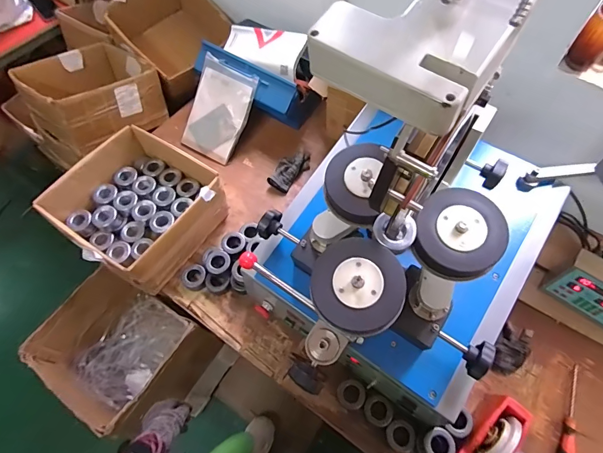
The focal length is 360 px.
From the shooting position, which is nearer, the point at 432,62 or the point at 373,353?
the point at 432,62

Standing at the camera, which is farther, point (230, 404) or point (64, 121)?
point (230, 404)

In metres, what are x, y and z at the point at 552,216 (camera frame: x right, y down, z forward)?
(0.524, -0.022, 0.744)

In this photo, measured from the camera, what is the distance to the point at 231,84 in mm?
1058

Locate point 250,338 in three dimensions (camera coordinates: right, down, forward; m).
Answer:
(-0.123, 0.269, 0.887)

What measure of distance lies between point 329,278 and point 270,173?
25.52 inches

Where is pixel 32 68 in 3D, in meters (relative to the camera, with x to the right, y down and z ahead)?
(-0.841, -0.495, 1.138)

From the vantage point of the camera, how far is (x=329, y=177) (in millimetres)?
586

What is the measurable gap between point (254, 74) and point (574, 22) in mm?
762

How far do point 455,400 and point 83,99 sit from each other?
1.144 m

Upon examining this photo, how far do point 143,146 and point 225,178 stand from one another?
24.5 centimetres

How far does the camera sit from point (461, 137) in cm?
64.3

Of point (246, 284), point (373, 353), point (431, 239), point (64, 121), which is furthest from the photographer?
point (64, 121)

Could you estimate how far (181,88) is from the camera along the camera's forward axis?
1.194 metres

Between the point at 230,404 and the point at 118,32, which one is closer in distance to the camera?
the point at 118,32

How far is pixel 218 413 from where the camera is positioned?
4.656ft

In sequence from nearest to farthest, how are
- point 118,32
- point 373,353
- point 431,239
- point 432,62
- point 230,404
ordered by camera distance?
point 432,62 < point 431,239 < point 373,353 < point 118,32 < point 230,404

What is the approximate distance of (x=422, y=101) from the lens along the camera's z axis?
0.724 ft

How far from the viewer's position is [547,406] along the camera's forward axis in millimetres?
801

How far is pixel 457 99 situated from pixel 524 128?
32.72 inches

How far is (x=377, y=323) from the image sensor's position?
19.86 inches

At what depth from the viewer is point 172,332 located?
1.092 meters

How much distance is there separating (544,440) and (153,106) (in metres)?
1.346
